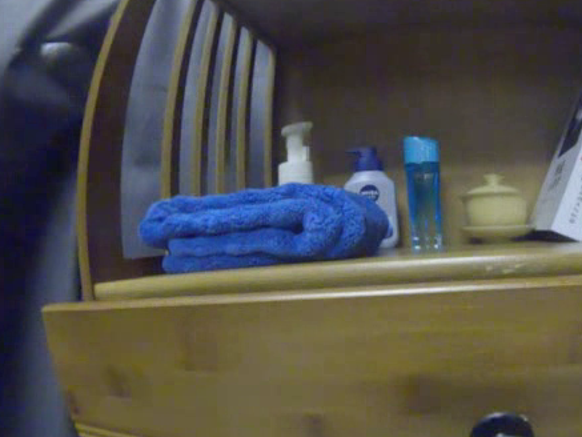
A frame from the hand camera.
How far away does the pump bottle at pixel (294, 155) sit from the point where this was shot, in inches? 21.6 inches from the camera.
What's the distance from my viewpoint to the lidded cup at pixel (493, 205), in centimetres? Looks like 42.3 centimetres.
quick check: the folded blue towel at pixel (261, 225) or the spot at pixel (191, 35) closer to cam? I'd say the folded blue towel at pixel (261, 225).
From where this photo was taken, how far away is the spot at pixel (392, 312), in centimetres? About 19.9 centimetres from the camera.
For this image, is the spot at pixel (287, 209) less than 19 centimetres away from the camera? no
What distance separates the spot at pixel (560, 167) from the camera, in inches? Somewhere near 16.5 inches.
